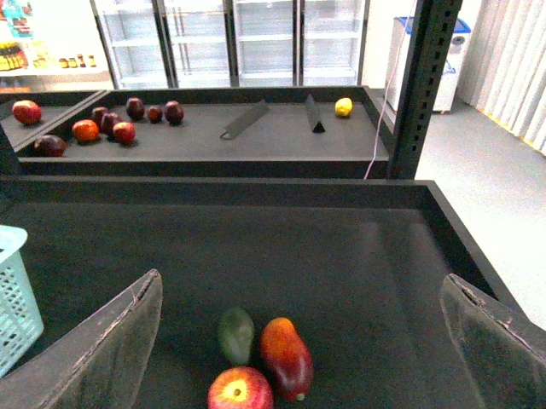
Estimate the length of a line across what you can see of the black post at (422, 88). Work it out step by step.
Physical span: about 7.3 cm
Edge pixels: (402, 83), (437, 92)
Apparent span = sqrt((437 - 402)^2 + (92 - 83)^2) = 36 px
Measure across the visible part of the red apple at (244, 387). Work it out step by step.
Physical span: about 7.2 cm
Edge pixels: (210, 387), (270, 387)
Apparent span = 270 - 210 = 60 px
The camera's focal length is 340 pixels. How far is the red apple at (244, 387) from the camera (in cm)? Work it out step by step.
Depth = focal length * physical span / apparent span = 340 * 7.2 / 60 = 40.8 cm
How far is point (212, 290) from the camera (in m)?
0.614
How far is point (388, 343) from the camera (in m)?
0.519
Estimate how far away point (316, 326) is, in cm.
54.6
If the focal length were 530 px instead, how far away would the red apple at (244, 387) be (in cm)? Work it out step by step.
Depth = focal length * physical span / apparent span = 530 * 7.2 / 60 = 63.6 cm
